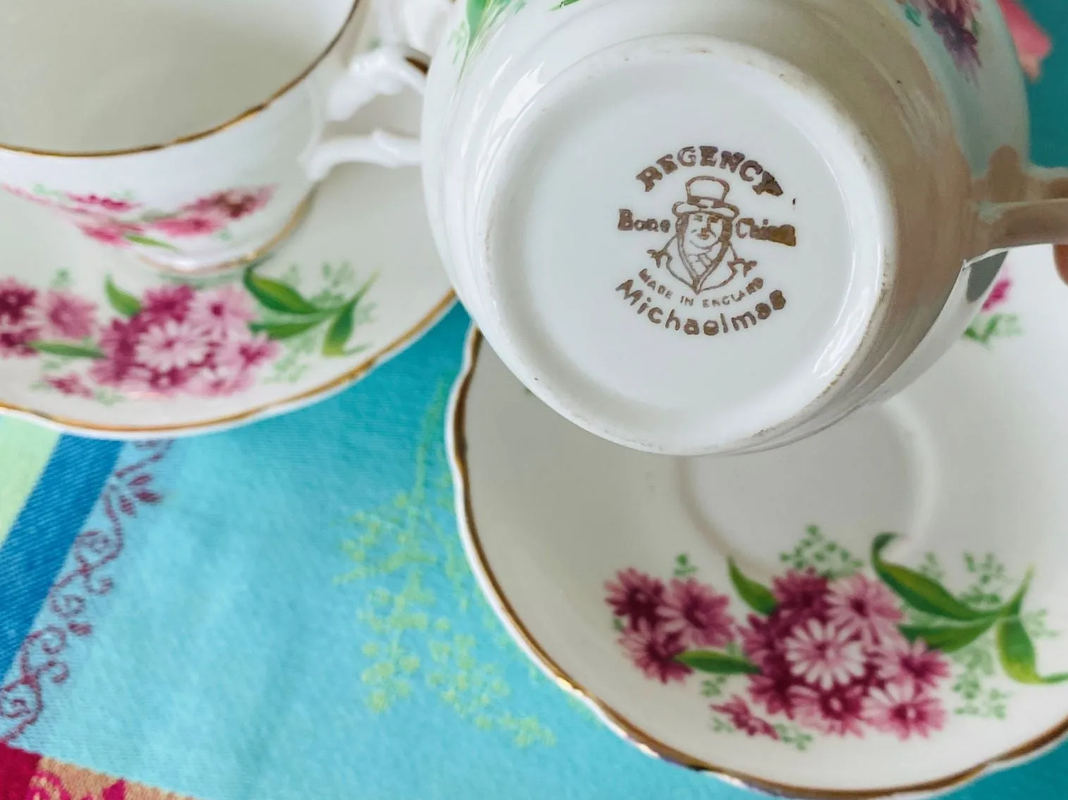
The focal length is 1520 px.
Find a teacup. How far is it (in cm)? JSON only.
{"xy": [729, 146], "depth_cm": 20.1}
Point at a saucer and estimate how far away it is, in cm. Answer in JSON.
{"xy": [844, 559], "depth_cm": 28.9}
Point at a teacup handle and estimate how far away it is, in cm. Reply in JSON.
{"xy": [383, 68], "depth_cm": 28.1}
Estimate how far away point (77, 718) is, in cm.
28.0
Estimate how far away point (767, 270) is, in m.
0.21
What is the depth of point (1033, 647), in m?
0.27
